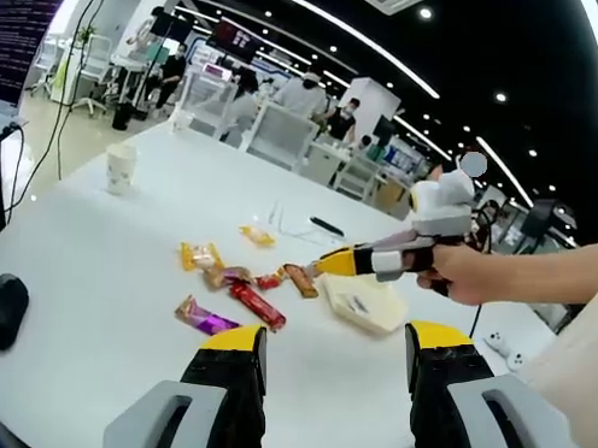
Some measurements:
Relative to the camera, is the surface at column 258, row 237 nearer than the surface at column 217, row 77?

Yes.

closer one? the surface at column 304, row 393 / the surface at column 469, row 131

The surface at column 304, row 393.

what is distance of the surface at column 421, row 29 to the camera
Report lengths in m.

2.34 m.

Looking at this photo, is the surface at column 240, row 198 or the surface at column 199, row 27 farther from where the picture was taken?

The surface at column 199, row 27.

